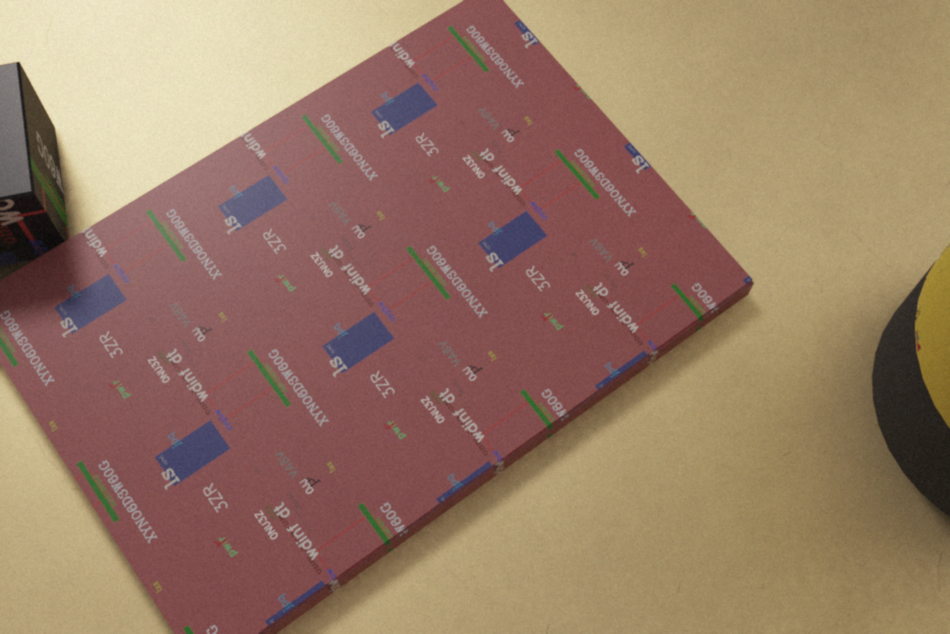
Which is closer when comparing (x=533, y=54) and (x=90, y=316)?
(x=90, y=316)

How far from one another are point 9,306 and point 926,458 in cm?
26.6

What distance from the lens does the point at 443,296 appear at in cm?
38.9

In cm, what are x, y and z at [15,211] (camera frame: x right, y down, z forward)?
(-13.1, -3.0, 37.4)

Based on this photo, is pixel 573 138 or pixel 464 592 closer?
pixel 464 592

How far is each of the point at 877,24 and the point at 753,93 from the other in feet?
0.169

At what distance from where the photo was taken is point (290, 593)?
355 millimetres

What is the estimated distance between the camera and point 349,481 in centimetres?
36.7

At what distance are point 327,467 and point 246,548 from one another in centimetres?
3.1

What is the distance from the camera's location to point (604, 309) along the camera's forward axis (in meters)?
0.389

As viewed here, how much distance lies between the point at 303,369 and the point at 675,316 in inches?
4.33

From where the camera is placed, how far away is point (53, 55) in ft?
1.413

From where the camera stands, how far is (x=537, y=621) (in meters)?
0.363

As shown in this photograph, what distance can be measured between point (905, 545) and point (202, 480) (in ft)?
0.652

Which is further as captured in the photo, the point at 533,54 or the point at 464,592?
the point at 533,54

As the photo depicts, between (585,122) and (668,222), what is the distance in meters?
0.042

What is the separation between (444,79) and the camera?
41.8 centimetres

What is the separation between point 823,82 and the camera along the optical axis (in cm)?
43.1

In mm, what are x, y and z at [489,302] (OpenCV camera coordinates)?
(4, -4, 389)

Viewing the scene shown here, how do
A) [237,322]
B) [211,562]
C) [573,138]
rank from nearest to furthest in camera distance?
[211,562], [237,322], [573,138]

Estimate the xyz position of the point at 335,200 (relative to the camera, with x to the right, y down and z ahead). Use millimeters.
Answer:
(-43, -35, 401)

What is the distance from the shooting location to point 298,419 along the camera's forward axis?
374 millimetres

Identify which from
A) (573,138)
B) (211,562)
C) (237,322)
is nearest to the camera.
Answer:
(211,562)
